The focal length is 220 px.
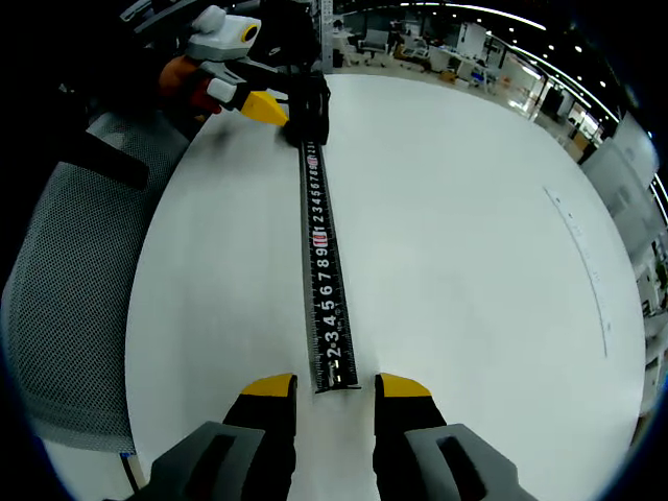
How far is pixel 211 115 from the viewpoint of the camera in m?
0.309

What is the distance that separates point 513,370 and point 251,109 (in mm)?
333

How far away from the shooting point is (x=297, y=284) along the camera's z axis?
157mm

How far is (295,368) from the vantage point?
0.131 metres

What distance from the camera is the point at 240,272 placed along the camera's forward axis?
16.0 cm

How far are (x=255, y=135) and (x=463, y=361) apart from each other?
1.128 ft

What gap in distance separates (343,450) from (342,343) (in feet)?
0.246

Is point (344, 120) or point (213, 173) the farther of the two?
point (344, 120)

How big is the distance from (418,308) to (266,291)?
110 mm

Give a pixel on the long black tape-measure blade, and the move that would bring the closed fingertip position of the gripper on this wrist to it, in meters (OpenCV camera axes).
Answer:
(321,272), offset (-0.014, -0.057, 0.022)

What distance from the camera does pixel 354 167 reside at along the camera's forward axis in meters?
0.213

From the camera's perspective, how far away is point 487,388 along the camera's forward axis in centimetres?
12.1

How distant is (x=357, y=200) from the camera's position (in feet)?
0.630

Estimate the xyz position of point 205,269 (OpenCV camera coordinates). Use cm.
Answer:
(-10.9, 0.3, 16.1)

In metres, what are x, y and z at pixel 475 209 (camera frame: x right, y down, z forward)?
(0.147, -0.060, 0.195)

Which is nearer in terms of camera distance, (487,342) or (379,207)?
(487,342)

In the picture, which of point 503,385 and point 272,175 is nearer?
point 503,385

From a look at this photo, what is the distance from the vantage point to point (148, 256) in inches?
6.56
